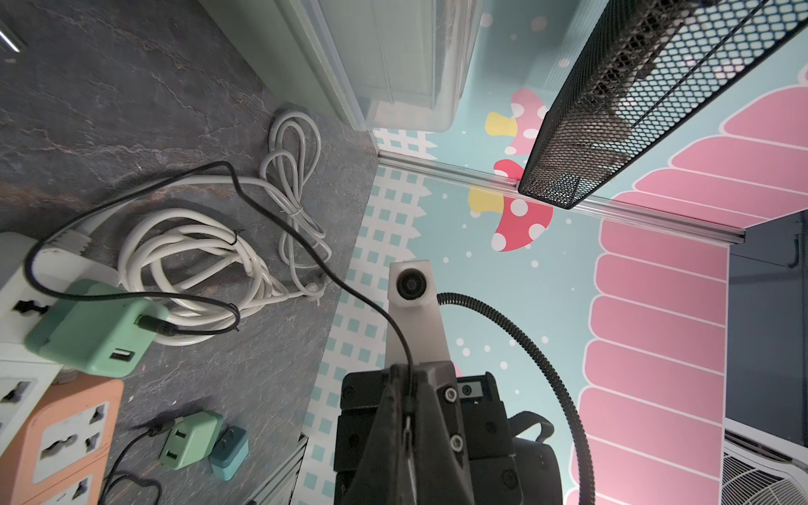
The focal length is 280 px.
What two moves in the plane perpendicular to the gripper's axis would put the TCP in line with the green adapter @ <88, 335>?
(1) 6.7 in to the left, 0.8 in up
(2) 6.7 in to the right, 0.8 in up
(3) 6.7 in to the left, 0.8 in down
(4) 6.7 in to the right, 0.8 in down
(3)
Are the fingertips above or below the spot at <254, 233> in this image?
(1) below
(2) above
(1)
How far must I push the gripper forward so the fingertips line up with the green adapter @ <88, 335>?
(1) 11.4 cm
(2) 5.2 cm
(2)
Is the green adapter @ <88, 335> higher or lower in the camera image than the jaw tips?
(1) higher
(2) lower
(1)
